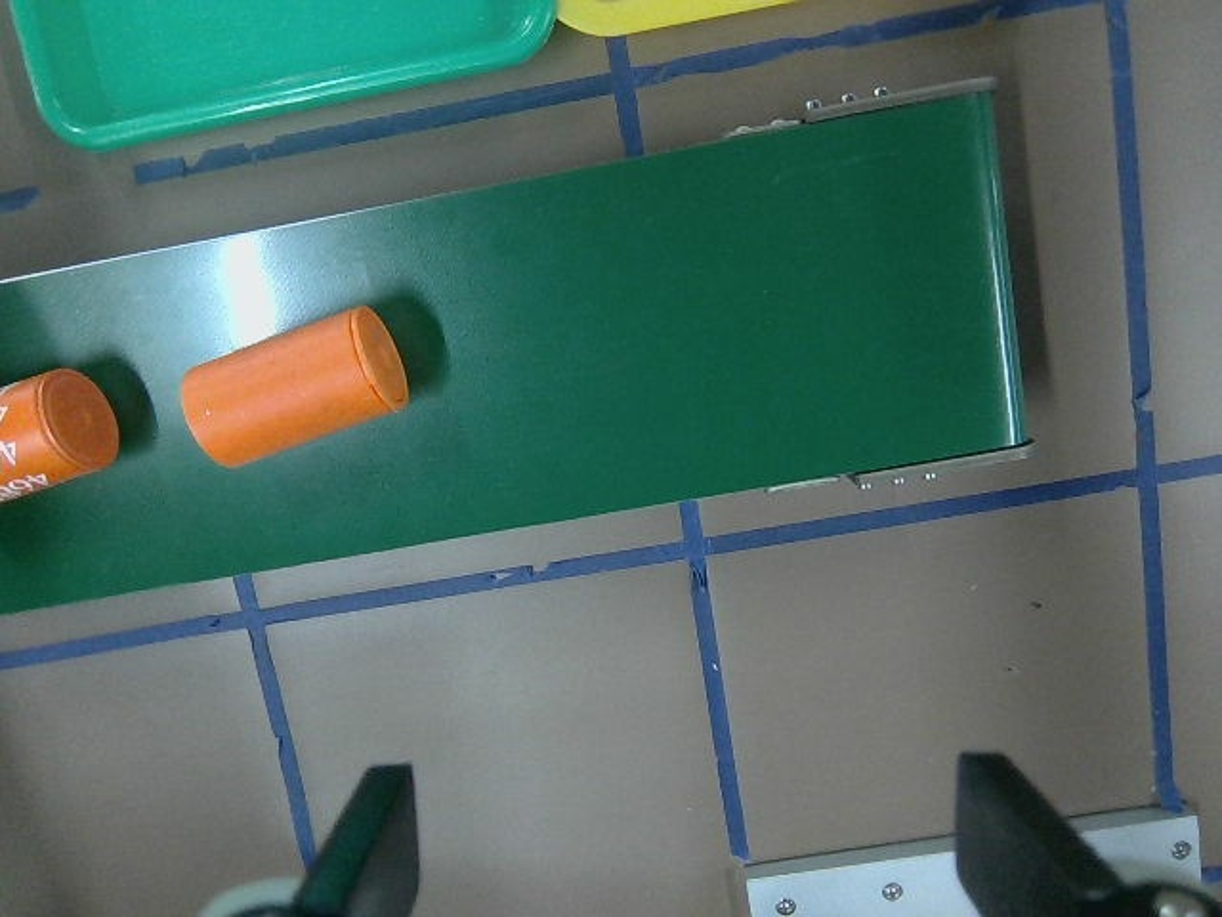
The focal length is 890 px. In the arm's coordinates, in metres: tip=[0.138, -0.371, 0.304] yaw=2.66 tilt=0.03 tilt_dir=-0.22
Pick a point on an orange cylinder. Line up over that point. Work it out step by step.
Orange cylinder: at (325, 377)
Spot straight below the gripper: (657, 497)
Offset right in the image ≈ -0.136 m
Offset up in the image ≈ 0.069 m
Image right, in the arm's axes = (cos(yaw), sin(yaw)) = (cos(2.66), sin(2.66)) = (-0.886, 0.463)
Image up, in the arm's axes = (-sin(yaw), cos(yaw)) = (-0.463, -0.886)
Move = offset right × image right + offset up × image up = -0.136 × (-0.886, 0.463) + 0.069 × (-0.463, -0.886) = (0.089, -0.124) m
Target = tip + move = (0.138, -0.371) + (0.089, -0.124) = (0.227, -0.495) m
Length of the move = √(0.089² + (-0.124)²) = 0.153 m
Lined up already (within 0.02 m)? 0.153 ≥ 0.02, so no
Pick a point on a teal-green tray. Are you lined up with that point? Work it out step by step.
Teal-green tray: at (125, 71)
Spot straight below the gripper: (657, 497)
Offset right in the image ≈ -0.258 m
Offset up in the image ≈ 0.218 m
Image right, in the arm's axes = (cos(yaw), sin(yaw)) = (cos(2.66), sin(2.66)) = (-0.886, 0.463)
Image up, in the arm's axes = (-sin(yaw), cos(yaw)) = (-0.463, -0.886)
Move = offset right × image right + offset up × image up = -0.258 × (-0.886, 0.463) + 0.218 × (-0.463, -0.886) = (0.128, -0.313) m
Target = tip + move = (0.138, -0.371) + (0.128, -0.313) = (0.266, -0.684) m
Length of the move = √(0.128² + (-0.313)²) = 0.338 m
Lined up (within 0.02 m)? 0.338 ≥ 0.02, so no
